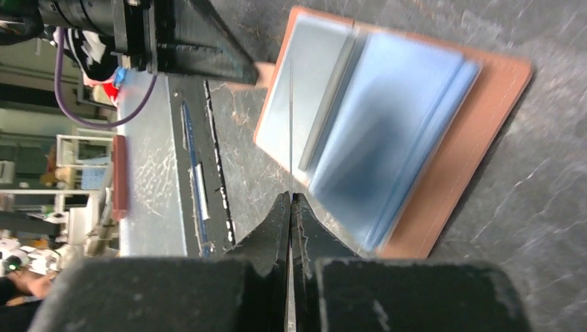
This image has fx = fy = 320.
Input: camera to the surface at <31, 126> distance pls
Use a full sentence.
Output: The surface at <31, 126> lies at roughly 470.5 centimeters from the camera.
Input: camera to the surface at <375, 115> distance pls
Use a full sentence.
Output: The surface at <375, 115> lies at roughly 15.8 centimeters from the camera.
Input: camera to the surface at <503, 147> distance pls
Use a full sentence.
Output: The surface at <503, 147> lies at roughly 12.4 centimeters from the camera.
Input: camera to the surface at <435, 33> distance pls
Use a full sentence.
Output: The surface at <435, 33> lies at roughly 15.0 centimeters from the camera.
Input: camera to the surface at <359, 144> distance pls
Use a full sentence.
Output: The surface at <359, 144> lies at roughly 16.5 centimeters from the camera.
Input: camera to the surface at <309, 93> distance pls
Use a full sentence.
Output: The surface at <309, 93> lies at roughly 20.4 centimeters from the camera.
